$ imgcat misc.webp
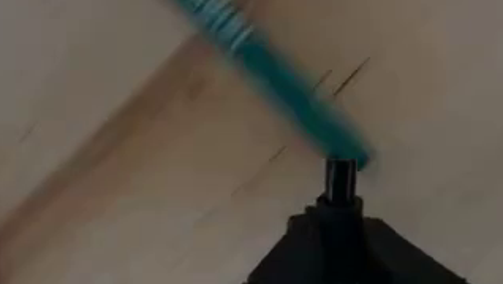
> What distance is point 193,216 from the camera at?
Approx. 132 mm
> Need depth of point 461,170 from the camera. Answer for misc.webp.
Approx. 123 mm
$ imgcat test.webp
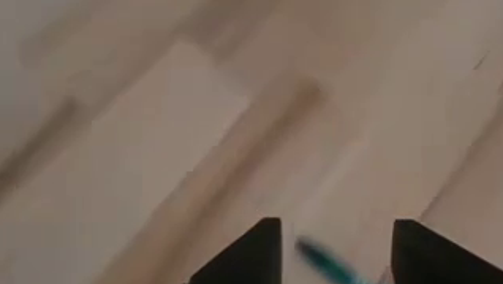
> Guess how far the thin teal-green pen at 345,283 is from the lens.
Approx. 218 mm
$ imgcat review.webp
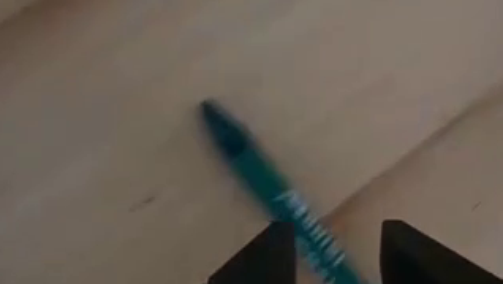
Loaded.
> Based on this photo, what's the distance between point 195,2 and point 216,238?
Approx. 56 mm
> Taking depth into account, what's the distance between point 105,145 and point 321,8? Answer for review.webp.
Approx. 62 mm
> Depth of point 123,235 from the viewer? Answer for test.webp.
Approx. 203 mm
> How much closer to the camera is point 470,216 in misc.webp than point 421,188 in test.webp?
111 mm
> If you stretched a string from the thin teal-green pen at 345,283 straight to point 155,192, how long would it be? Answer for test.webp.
Approx. 89 mm
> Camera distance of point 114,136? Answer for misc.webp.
Approx. 129 mm
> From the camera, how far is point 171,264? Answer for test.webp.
Approx. 205 mm
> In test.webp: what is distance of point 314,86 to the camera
Approx. 233 mm
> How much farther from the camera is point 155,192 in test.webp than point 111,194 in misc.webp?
76 mm
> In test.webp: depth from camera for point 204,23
Approx. 227 mm
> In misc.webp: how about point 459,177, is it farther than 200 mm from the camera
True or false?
False
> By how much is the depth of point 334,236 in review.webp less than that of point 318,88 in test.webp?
102 mm
